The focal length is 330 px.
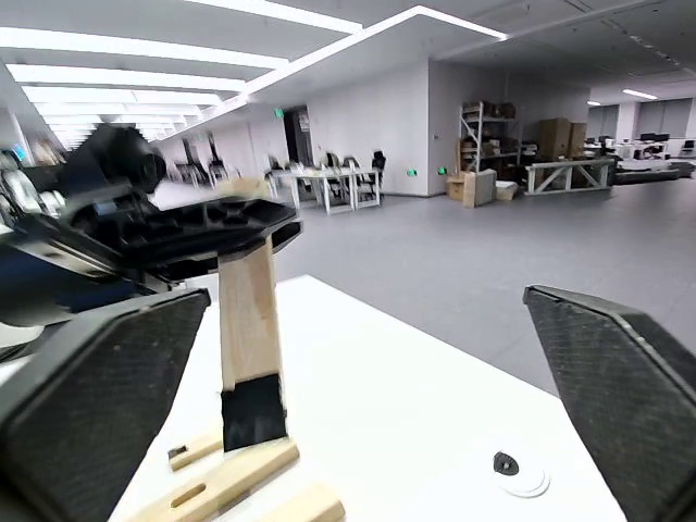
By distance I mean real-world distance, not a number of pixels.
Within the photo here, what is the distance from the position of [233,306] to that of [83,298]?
0.219 feet

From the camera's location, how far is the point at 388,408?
1.412 ft

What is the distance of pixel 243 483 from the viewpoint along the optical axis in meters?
0.346

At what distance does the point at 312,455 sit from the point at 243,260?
290 mm

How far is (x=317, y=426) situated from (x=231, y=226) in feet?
1.060

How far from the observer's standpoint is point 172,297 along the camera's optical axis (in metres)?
0.080

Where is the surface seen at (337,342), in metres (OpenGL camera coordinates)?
(-0.043, -0.115, -0.591)

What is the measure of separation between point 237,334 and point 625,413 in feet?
0.461

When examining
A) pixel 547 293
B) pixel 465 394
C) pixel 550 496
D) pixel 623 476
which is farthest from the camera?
pixel 465 394

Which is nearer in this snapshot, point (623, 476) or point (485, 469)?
point (623, 476)

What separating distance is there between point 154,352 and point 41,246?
99 mm

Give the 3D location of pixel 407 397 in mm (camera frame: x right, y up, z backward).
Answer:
(61, -162, -447)

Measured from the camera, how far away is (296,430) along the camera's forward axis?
0.409 m

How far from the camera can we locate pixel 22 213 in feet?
0.399

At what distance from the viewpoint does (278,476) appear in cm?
35.0

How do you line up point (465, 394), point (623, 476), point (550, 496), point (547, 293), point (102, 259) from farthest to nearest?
point (465, 394) > point (550, 496) > point (102, 259) > point (547, 293) > point (623, 476)

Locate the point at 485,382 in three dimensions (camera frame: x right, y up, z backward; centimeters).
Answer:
(17.2, -14.6, -46.2)

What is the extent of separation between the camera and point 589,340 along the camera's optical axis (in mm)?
70

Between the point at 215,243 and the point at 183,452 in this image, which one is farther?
the point at 183,452

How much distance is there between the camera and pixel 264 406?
14.0 centimetres

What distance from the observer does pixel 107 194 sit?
6.47 inches

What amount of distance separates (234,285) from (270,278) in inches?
0.68

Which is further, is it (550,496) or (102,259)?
(550,496)
